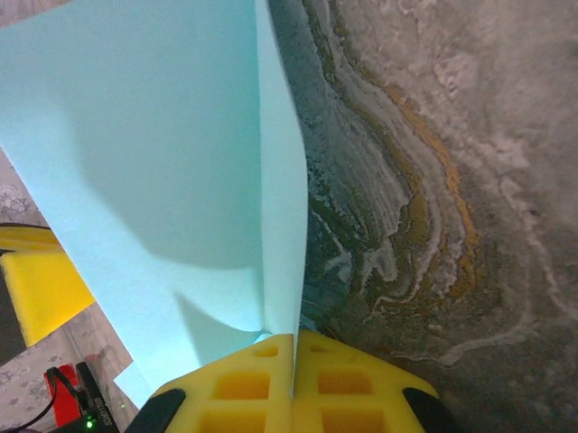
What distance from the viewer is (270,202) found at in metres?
0.099

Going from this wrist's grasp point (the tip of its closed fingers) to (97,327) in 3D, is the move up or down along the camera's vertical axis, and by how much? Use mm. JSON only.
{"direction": "down", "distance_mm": 71}

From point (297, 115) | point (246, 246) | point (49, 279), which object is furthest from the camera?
point (49, 279)

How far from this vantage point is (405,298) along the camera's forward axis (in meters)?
0.072

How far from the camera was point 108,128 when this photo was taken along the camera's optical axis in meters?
0.107

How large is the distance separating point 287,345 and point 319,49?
0.068 metres

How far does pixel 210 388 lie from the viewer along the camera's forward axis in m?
0.065

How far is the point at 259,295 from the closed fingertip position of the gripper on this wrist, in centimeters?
2.5

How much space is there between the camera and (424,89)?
62 millimetres

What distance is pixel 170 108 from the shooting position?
10.1cm

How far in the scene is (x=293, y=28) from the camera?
0.082m

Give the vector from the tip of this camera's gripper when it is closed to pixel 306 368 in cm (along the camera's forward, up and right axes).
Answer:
(-2.2, 0.5, 0.2)

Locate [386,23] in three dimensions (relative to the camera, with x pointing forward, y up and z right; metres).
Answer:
(0.065, 0.036, 0.018)

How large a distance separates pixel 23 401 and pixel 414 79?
0.800 metres

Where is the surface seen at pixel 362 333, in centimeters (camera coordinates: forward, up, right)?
(8.3, -2.7, 1.7)

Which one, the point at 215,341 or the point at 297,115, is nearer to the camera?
the point at 297,115

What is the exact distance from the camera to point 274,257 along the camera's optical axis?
10.2cm

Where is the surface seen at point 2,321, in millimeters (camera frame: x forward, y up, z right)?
(122, -37, -101)

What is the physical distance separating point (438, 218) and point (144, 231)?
0.092 meters

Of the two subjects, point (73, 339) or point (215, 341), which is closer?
point (215, 341)

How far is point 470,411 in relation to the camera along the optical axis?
0.216 feet

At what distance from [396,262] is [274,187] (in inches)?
1.56

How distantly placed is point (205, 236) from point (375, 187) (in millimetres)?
59

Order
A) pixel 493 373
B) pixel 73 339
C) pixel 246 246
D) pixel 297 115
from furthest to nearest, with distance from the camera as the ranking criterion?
pixel 73 339
pixel 246 246
pixel 297 115
pixel 493 373

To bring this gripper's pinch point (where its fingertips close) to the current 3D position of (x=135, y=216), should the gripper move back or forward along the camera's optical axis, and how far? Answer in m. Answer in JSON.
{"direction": "forward", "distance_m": 0.022}

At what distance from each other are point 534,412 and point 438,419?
18 mm

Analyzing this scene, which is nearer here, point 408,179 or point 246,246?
point 408,179
